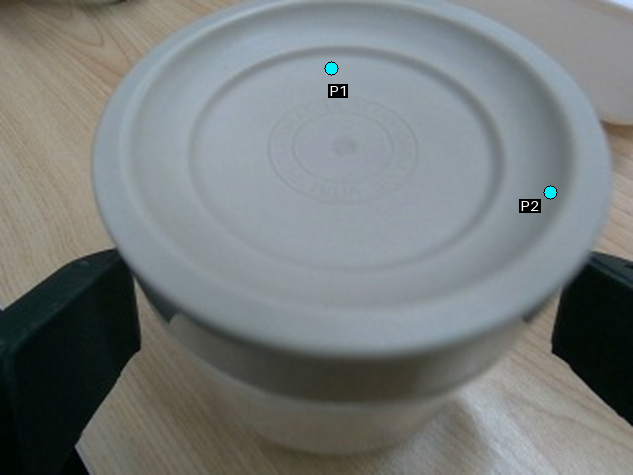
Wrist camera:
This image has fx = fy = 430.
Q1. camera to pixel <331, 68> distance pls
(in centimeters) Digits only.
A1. 9.0

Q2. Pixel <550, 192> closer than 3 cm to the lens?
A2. No

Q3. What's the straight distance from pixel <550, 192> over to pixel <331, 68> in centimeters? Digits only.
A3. 4.9

